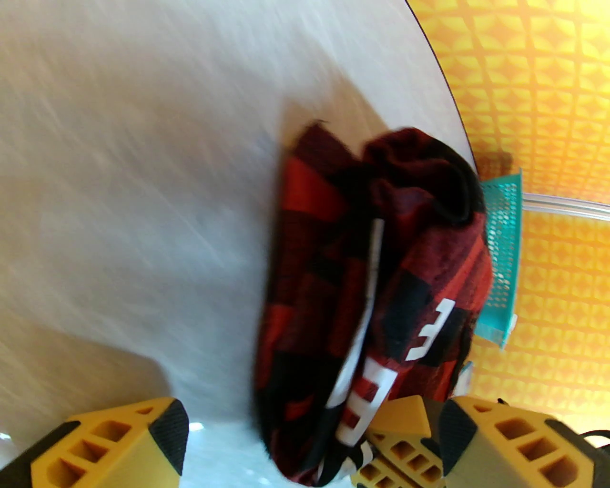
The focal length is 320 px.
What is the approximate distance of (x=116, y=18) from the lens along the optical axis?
61 mm

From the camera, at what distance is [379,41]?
0.638 ft

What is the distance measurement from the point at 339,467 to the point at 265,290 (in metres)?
0.09

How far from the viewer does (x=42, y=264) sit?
0.06m

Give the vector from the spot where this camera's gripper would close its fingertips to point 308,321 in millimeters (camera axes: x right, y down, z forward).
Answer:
(7, -18, 35)

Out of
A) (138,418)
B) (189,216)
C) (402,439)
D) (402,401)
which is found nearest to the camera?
(138,418)

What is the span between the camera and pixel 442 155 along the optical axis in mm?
120

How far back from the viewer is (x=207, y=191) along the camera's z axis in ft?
0.34

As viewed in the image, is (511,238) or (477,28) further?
(511,238)

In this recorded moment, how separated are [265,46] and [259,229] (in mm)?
78

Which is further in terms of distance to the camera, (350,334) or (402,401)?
(402,401)

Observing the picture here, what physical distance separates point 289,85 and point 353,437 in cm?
15.2

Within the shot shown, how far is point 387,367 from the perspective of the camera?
110 mm

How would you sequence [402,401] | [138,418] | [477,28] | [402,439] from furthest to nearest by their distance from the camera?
[477,28] → [402,401] → [402,439] → [138,418]

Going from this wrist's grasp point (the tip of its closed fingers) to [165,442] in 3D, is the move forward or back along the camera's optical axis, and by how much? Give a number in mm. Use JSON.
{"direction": "back", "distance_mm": 21}

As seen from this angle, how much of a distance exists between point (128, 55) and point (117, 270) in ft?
0.21

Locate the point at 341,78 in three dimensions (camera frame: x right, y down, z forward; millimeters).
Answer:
(21, -98, 159)

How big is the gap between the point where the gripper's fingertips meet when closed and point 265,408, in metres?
0.04

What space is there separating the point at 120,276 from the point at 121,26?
0.08 meters

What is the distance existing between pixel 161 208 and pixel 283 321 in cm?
6.6

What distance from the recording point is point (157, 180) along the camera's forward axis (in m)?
0.09

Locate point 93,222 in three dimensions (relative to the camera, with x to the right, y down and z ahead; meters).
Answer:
(-0.058, -0.008, 0.072)

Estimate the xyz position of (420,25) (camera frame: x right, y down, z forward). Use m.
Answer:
(0.136, -0.268, 0.282)

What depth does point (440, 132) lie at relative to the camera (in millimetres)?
332

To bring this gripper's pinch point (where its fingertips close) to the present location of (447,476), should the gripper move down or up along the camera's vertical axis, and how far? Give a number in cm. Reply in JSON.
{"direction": "down", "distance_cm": 2.5}

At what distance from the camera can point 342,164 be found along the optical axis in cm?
14.0
